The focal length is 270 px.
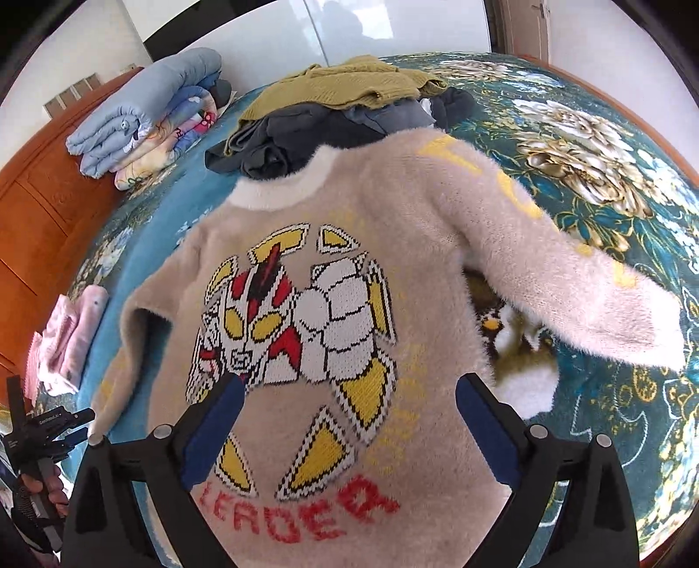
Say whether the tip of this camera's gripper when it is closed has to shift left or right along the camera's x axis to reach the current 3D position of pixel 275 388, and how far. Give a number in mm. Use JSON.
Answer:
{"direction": "left", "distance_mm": 55}

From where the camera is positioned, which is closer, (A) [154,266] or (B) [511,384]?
(B) [511,384]

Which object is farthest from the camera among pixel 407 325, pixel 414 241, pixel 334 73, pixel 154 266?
pixel 154 266

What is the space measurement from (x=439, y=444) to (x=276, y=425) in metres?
0.11

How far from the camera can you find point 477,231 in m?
0.17

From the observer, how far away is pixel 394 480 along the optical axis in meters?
0.13

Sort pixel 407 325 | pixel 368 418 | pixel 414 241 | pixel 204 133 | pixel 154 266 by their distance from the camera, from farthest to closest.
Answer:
pixel 204 133, pixel 154 266, pixel 414 241, pixel 407 325, pixel 368 418

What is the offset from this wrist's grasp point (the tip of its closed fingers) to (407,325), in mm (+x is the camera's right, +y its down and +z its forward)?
(40, -19, 54)

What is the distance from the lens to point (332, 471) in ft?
0.45

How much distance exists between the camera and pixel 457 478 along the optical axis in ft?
0.38

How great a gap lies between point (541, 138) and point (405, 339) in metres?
0.41

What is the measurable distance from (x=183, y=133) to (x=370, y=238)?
3.460ft

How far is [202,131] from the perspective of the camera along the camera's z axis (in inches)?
33.66

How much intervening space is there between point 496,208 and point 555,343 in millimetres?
111

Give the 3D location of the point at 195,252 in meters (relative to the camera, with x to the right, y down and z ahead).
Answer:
(-0.199, -0.063, 0.306)

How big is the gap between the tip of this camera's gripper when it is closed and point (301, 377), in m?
0.07

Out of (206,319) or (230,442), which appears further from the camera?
(206,319)

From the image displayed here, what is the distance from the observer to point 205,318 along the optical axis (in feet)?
0.80

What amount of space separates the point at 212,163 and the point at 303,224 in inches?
14.85

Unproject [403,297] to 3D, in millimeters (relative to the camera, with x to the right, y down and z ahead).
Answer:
(40, -2, 195)

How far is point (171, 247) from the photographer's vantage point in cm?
40.3

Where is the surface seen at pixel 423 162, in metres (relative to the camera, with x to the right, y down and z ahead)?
(0.060, -0.110, 0.188)

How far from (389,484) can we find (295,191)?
0.31m

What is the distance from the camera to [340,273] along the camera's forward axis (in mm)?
229

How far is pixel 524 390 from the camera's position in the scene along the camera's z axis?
0.15 m

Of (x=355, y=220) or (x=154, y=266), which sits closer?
(x=355, y=220)

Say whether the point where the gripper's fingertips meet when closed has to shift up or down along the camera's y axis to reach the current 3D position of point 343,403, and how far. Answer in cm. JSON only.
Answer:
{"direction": "down", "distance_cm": 3.0}
